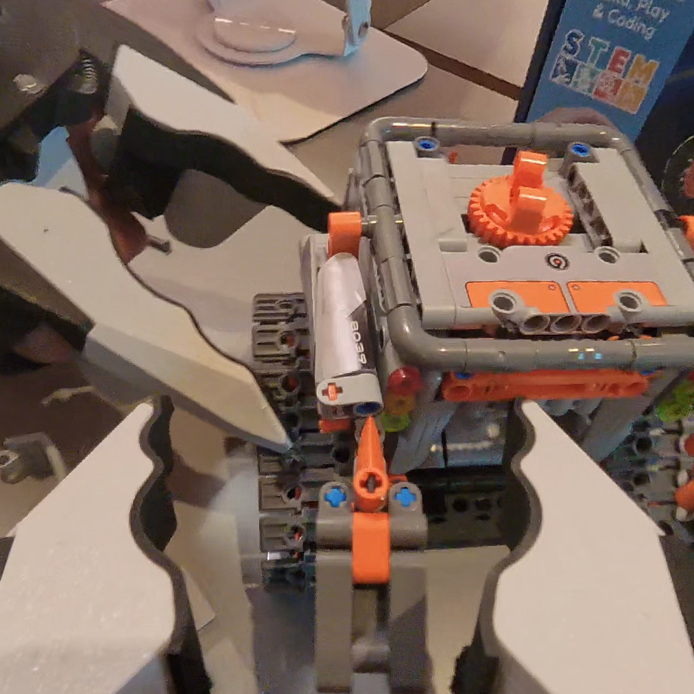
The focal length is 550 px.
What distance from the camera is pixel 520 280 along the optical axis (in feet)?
0.464

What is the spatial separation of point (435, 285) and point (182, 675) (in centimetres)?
10.0

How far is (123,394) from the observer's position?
0.597 feet

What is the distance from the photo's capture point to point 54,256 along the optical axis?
146 millimetres

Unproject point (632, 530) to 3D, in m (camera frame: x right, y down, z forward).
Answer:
(0.046, 0.030, 0.086)

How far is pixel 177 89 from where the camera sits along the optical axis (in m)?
0.200

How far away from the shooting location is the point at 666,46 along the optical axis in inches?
11.04

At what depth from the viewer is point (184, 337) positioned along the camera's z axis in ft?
0.507

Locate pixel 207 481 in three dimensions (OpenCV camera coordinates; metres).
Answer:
(-0.059, 0.058, 0.224)

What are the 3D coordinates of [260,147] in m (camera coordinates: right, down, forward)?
(-0.030, -0.066, 0.208)

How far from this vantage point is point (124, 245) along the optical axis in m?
0.219

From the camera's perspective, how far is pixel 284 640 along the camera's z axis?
0.183 meters

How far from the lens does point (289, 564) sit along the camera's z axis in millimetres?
164
